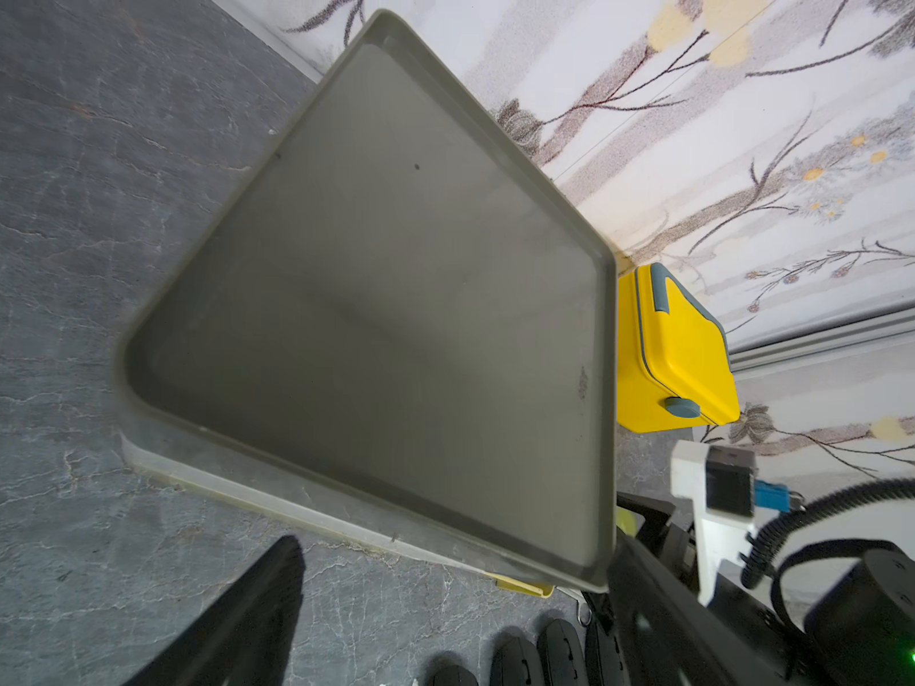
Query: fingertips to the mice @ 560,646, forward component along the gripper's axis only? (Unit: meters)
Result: 0.155 meters.
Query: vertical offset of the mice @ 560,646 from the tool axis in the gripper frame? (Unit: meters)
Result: Down: 0.355 meters.
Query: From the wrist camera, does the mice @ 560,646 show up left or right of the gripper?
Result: Right.
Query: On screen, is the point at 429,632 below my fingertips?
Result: Yes.
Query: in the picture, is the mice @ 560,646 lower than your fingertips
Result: Yes.
